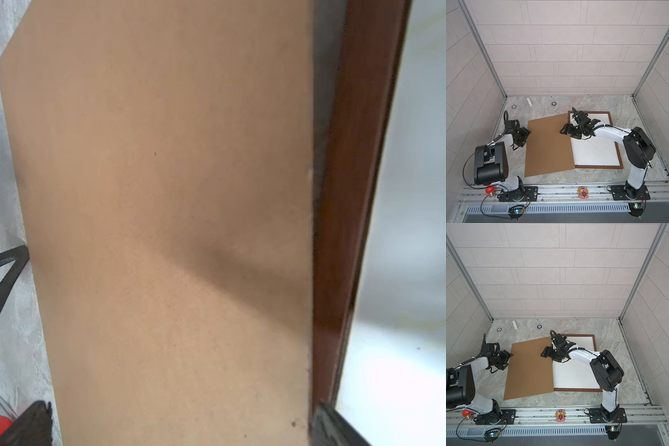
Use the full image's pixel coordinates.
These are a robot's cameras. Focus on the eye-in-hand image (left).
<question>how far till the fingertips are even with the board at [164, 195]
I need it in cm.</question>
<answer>Roughly 7.9 centimeters.</answer>
